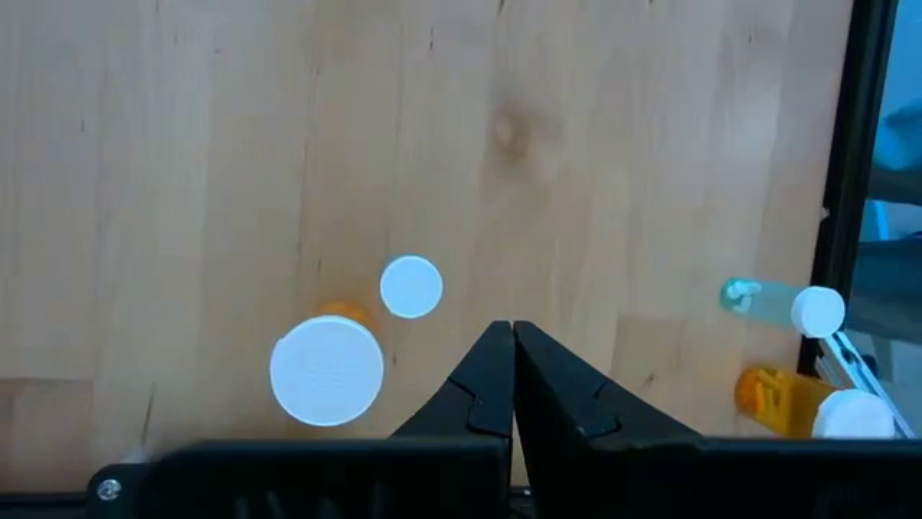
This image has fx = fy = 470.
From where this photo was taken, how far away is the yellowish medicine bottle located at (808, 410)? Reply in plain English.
Measured from the camera, the yellowish medicine bottle located at (808, 410) is 25.8 cm away.
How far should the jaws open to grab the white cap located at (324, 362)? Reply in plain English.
To grasp the white cap located at (324, 362), the gripper must open about 4.5 cm.
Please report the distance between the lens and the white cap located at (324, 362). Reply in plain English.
By my estimate, the white cap located at (324, 362) is 19.1 cm from the camera.
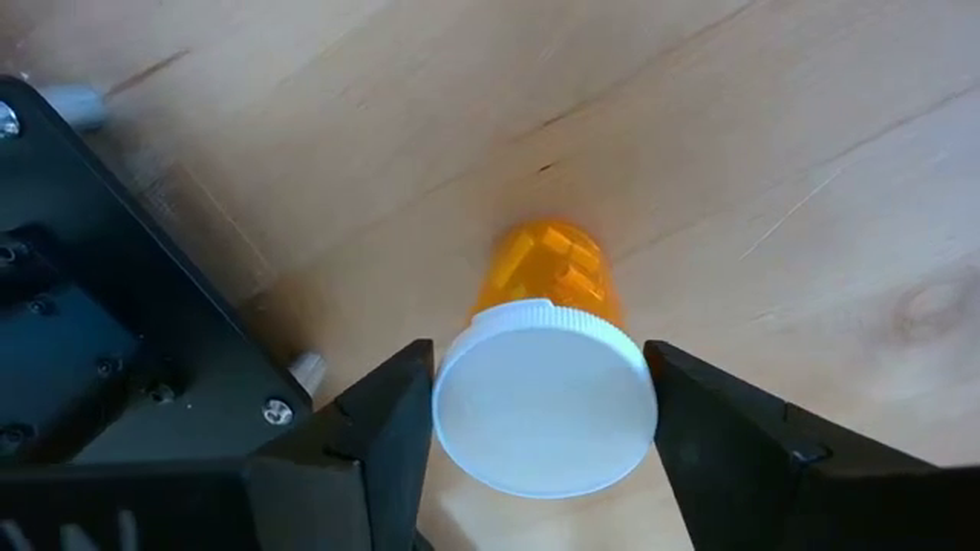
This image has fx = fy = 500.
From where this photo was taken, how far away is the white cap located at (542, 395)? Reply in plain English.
Measured from the camera, the white cap located at (542, 395) is 9.5 cm away.
